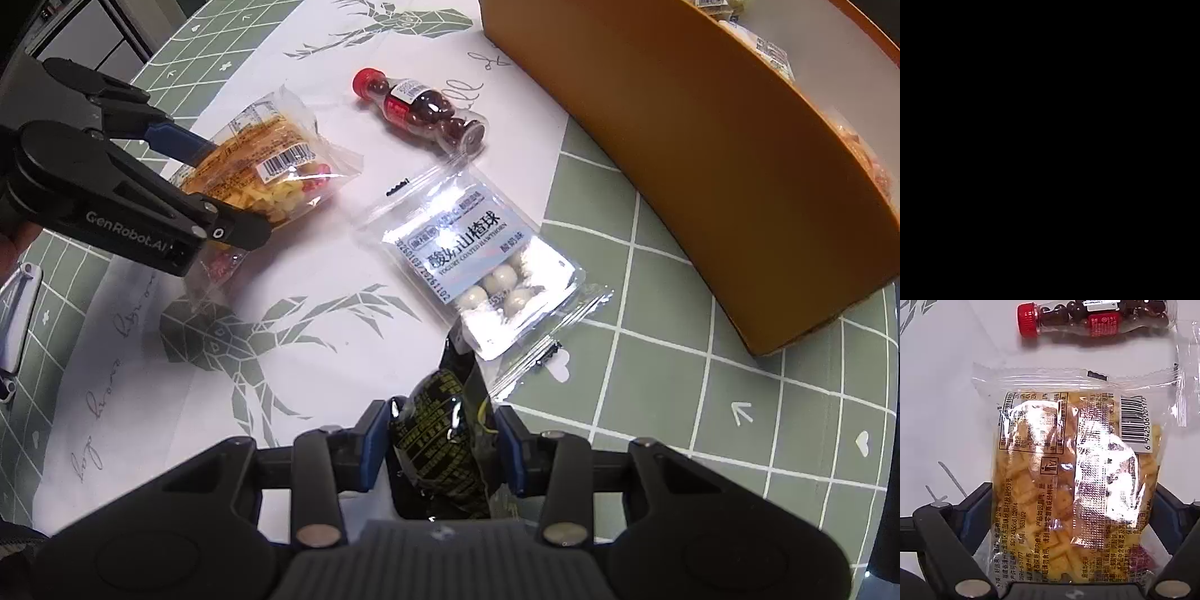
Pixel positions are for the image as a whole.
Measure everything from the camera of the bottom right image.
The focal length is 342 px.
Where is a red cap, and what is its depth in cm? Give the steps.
Position in the image: (1028, 321)
Opposite edges: (1026, 302), (1028, 337)
Size in pixels = √((1028 − 1026)² + (337 − 302)²) = 35 px
True size ≈ 2.1 cm
Distance from the camera = focal length × true size ÷ size in pixels = 342 × 2.1 ÷ 35 = 20.5 cm
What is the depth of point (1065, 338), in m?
0.215
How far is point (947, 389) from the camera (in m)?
0.206
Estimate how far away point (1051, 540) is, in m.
0.126
